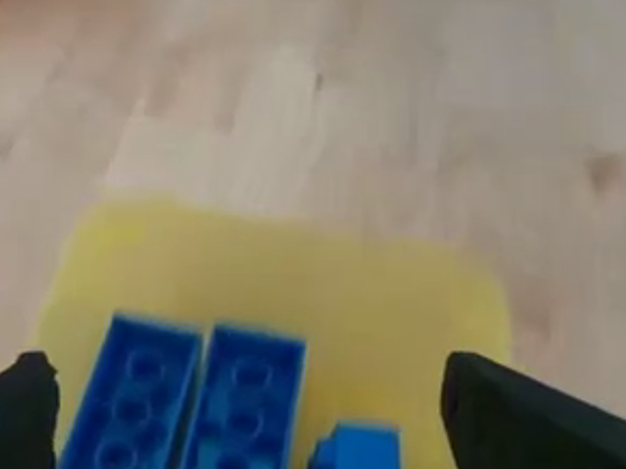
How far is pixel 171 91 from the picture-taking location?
331 mm

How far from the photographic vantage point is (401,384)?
0.838ft

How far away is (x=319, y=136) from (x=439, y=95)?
64 mm

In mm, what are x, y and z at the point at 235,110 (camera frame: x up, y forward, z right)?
(58, 328, -37)

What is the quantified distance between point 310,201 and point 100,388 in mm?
127

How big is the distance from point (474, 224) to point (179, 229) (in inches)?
4.77

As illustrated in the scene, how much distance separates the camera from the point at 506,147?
0.332m

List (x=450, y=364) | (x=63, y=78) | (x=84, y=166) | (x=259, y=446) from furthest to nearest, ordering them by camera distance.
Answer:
(x=63, y=78), (x=84, y=166), (x=259, y=446), (x=450, y=364)

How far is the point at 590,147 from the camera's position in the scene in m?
0.338

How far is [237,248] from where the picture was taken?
0.924 feet

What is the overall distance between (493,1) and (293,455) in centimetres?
27.3

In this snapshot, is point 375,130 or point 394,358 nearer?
point 394,358

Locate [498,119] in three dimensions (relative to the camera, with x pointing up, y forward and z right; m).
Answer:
(0.052, 0.342, 0.082)

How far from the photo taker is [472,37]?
376 millimetres

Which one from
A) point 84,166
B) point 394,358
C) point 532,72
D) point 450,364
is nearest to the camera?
point 450,364

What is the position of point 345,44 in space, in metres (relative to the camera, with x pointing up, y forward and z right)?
(0.095, 0.363, 0.014)

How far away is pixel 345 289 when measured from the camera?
0.277m

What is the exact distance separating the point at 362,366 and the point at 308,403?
0.99 inches

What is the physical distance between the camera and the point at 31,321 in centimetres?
25.0

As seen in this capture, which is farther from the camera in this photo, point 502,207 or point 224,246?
point 502,207

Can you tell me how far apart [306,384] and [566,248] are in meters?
0.124

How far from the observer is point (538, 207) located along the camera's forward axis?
0.313 meters

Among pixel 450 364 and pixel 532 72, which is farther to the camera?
pixel 532 72
